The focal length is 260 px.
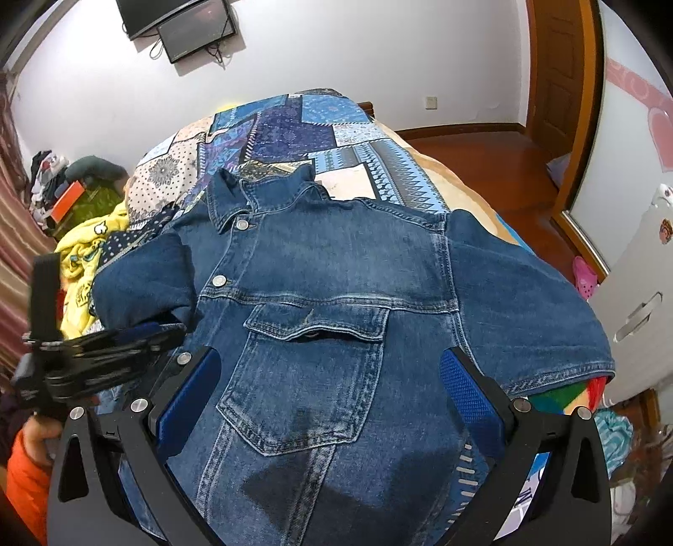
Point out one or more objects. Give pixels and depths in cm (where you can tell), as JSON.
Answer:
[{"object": "white cabinet", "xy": [630, 293]}, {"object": "wooden door", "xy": [555, 84]}, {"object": "screen", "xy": [194, 30]}, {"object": "yellow garment", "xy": [84, 252]}, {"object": "blue patchwork quilt", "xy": [294, 126], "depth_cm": 58.2}]

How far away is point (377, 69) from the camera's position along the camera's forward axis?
3.685ft

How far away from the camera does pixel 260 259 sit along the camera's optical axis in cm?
30.1

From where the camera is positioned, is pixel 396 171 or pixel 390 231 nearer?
pixel 390 231

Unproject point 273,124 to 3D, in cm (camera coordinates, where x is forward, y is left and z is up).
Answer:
(56.3, 14.0, 38.8)

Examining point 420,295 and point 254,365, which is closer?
point 254,365

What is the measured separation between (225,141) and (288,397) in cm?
66.6

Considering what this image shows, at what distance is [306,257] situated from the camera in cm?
29.4

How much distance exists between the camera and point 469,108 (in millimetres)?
1326

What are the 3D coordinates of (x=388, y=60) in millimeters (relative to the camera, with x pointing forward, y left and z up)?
(1077, -343, 1253)

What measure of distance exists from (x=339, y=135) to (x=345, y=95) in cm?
99.3

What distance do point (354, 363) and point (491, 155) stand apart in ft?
5.575

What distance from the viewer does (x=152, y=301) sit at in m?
0.235

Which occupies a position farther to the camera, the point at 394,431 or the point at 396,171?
the point at 396,171

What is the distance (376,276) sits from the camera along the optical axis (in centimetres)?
25.2

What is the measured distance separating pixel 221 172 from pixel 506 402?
43.6 centimetres

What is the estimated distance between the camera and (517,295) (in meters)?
0.197

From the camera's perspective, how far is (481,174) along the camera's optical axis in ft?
3.833
